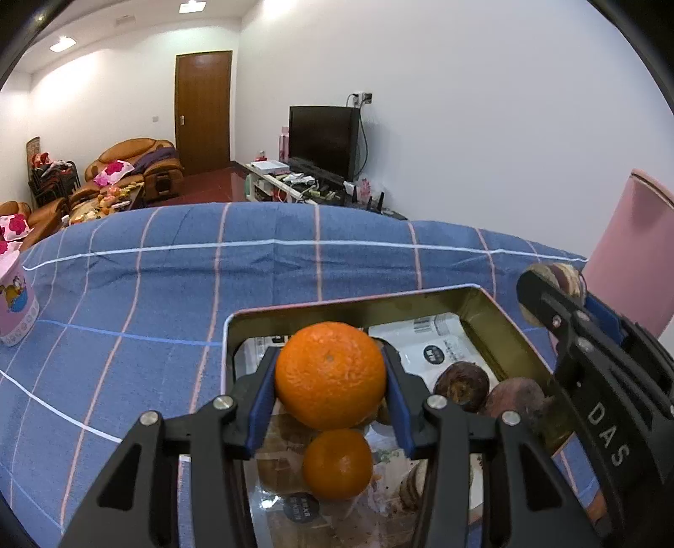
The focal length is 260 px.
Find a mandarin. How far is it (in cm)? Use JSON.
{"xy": [331, 369], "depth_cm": 9.0}
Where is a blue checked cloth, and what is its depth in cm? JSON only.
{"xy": [137, 291], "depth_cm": 19.9}
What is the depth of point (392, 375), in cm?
9.4
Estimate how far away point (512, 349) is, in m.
0.16
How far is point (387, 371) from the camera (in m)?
0.10
